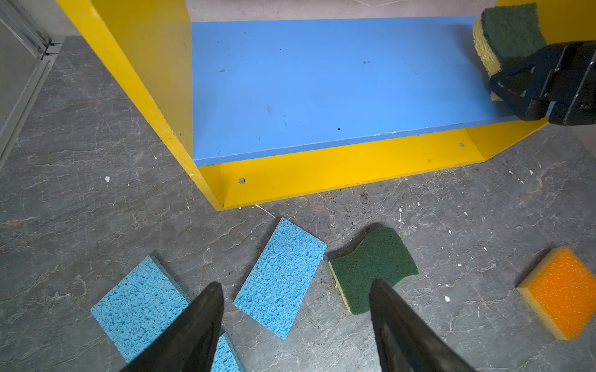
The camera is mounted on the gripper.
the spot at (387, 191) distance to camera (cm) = 36.4
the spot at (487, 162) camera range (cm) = 41.3
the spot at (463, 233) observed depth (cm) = 34.6
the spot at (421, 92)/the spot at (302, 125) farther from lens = spot at (421, 92)
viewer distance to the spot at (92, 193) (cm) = 31.1
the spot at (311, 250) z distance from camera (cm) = 29.4
